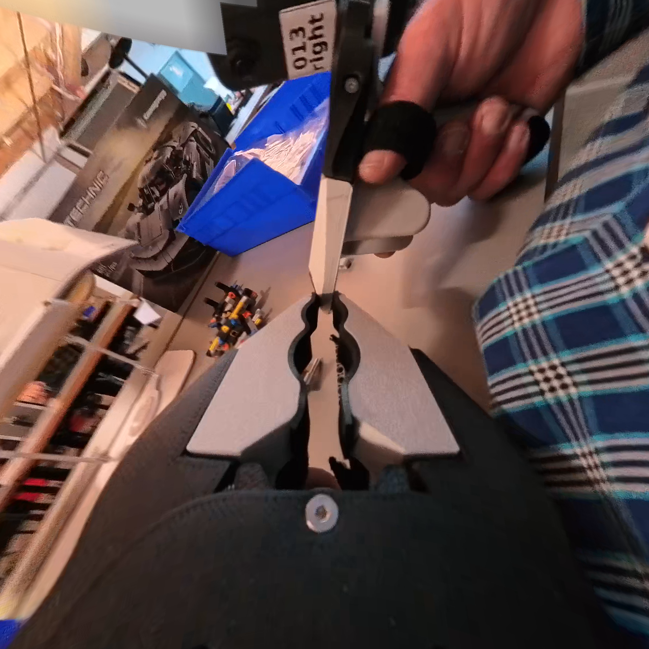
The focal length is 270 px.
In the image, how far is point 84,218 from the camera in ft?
1.65

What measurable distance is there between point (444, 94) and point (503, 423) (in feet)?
0.51

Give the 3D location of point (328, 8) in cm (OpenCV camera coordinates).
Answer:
(0.2, -16.9, 14.6)

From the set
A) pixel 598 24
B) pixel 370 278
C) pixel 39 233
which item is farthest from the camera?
pixel 39 233

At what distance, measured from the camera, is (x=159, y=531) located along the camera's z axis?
0.154 ft

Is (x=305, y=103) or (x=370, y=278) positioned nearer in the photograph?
(x=370, y=278)

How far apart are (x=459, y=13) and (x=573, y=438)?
0.17m

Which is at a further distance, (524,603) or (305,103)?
(305,103)

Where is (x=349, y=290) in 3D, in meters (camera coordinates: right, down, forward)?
(0.022, -0.031, 0.243)

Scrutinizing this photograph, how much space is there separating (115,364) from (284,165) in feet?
11.31

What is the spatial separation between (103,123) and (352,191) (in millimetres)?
887

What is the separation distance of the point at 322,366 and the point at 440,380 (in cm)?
14.3

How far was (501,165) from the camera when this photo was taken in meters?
0.15

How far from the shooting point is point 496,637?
0.04 meters

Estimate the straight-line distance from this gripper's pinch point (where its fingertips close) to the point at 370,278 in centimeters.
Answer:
9.1

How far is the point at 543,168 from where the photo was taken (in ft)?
0.55

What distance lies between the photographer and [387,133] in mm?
119

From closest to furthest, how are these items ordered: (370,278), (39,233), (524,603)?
1. (524,603)
2. (370,278)
3. (39,233)

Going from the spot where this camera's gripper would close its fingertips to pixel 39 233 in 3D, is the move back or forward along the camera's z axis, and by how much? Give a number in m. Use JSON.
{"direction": "forward", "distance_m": 0.264}

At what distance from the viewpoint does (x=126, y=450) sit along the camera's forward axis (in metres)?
0.41

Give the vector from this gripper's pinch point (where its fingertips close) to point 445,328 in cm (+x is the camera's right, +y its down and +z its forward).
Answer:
(7.3, 1.8, 1.2)

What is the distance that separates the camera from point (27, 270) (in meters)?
0.35

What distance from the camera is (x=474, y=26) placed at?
0.12 metres

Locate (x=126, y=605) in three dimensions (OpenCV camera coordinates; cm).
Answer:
(-2.9, 4.1, 3.9)

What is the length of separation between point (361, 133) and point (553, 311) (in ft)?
0.35

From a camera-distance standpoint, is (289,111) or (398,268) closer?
(398,268)

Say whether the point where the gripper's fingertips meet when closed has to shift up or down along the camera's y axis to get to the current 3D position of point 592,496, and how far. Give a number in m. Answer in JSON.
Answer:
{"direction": "down", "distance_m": 0.052}
